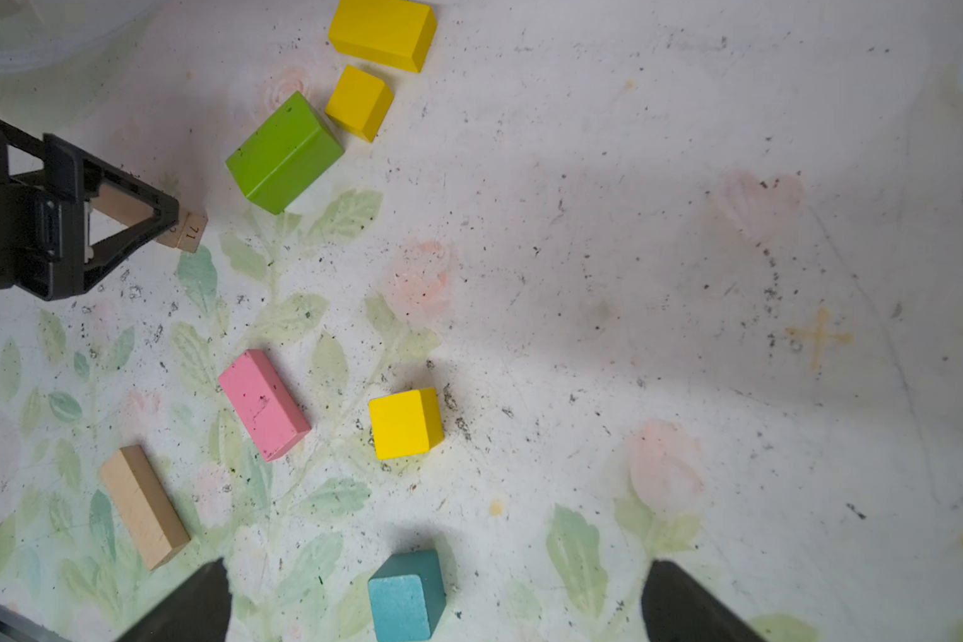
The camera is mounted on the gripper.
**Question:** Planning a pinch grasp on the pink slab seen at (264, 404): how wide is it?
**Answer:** approx. 33 mm

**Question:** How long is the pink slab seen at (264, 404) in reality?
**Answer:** approx. 62 mm

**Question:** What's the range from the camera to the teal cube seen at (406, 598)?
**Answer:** approx. 211 mm

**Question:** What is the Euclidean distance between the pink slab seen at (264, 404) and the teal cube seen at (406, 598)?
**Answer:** approx. 131 mm

